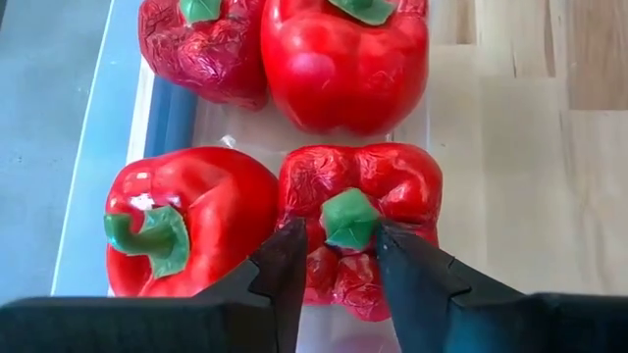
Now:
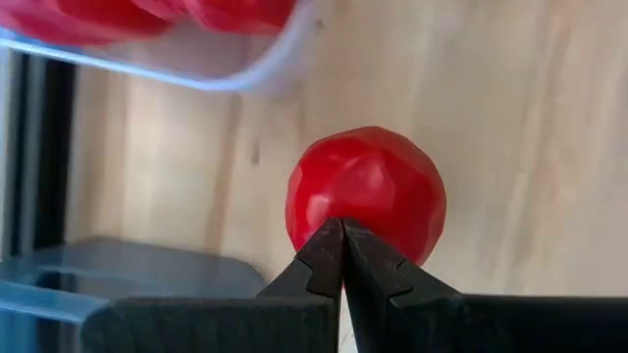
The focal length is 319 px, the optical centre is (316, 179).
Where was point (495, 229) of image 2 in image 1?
out of view
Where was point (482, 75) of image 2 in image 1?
[543, 285]
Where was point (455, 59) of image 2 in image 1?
[518, 274]
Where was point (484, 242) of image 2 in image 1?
out of view
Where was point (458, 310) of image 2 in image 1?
on the gripper
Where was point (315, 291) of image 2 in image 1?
on the gripper
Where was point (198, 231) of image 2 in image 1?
out of view
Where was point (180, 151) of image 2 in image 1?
out of view
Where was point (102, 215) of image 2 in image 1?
out of view
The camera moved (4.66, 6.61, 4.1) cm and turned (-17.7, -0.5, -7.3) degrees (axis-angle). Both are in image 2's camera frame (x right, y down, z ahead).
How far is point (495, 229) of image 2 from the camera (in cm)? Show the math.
In image 1: out of view, so can't triangulate
Depth by eye ≈ 15.2 cm
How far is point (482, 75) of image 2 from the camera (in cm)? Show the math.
In image 1: (543, 285)
Lens distortion: small
Corrected for the turn = (543, 285) rotated by (17.7, 0.5, 7.3) degrees = (524, 209)
Shift in y = 209 - 75 = 134 px
Pixels from centre = 209 - 179 = 30 px
Depth = (focal length · move down - pixels from centre · move ahead) / shift = (319 · 6.61 - 30 · 4.1) / 134 = (2108.59 - 123) / 134 = 1985.59 / 134 = 14.8 cm
